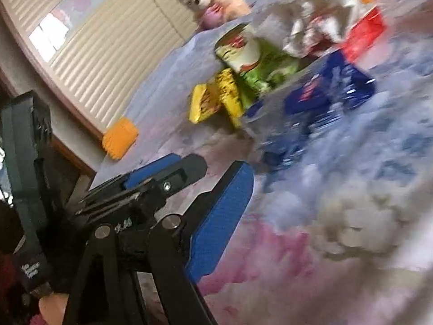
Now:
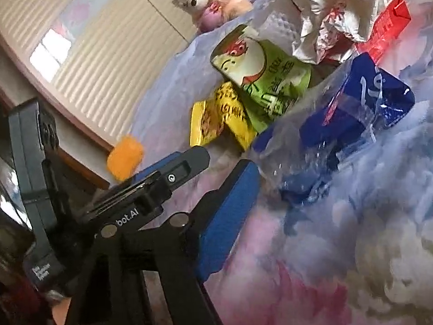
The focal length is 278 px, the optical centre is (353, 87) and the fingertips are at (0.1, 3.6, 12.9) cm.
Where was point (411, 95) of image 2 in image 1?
[374, 85]
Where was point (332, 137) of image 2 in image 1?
[307, 109]
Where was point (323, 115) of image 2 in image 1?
[302, 93]
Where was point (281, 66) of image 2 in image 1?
[273, 59]
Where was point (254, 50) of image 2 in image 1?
[252, 45]
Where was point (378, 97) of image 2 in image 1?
[346, 82]
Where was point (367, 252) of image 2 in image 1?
[327, 205]
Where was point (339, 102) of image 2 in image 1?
[316, 84]
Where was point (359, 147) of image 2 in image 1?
[328, 121]
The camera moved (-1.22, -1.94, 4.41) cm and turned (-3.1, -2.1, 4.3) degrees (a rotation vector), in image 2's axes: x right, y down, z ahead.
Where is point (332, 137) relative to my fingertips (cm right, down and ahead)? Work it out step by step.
Match in image 1: (307, 109)
Lens distortion: small
Without the rotation = (307, 109) rotated by (3.1, 2.1, -4.3) degrees = (319, 97)
Parallax in y = 97 - 137 = -40 px
Pixels from centre = 97 - 87 = 10 px
Depth = (focal length * move down - pixels from centre * move ahead) / parallax = (278 * (-1.94) - 10 * 4.41) / (-40) = (-539.32 - 44.1) / (-40) = -583.42 / (-40) = 14.6 cm
Right of the camera = (x - centre x) * depth / focal length = (332 - 353) * 14.6 / 278 = -1.1 cm
Down from the camera = (y - centre y) * depth / focal length = (137 - 87) * 14.6 / 278 = 2.6 cm
From the fingertips = (right, down, depth) - fingertips = (-1.1, 2.6, 14.6) - (0.1, 3.6, 12.9) = (-1.2, -1.0, 1.7) cm
If I closed now, would that point be between the fingertips? no
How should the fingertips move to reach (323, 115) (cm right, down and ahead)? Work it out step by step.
Match in image 1: (302, 93)
Lens distortion: small
Without the rotation = (302, 93) rotated by (3.1, 2.1, -4.3) degrees = (312, 81)
Parallax in y = 81 - 115 = -34 px
Pixels from centre = 81 - 87 = -6 px
Depth = (focal length * move down - pixels from centre * move ahead) / parallax = (278 * (-1.94) - (-6) * 4.41) / (-34) = (-539.32 - (-26.46)) / (-34) = -512.86 / (-34) = 15.1 cm
Right of the camera = (x - centre x) * depth / focal length = (323 - 353) * 15.1 / 278 = -1.6 cm
Down from the camera = (y - centre y) * depth / focal length = (115 - 87) * 15.1 / 278 = 1.5 cm
From the fingertips = (right, down, depth) - fingertips = (-1.6, 1.5, 15.1) - (0.1, 3.6, 12.9) = (-1.7, -2.1, 2.2) cm
If I closed now, would that point be between the fingertips? no
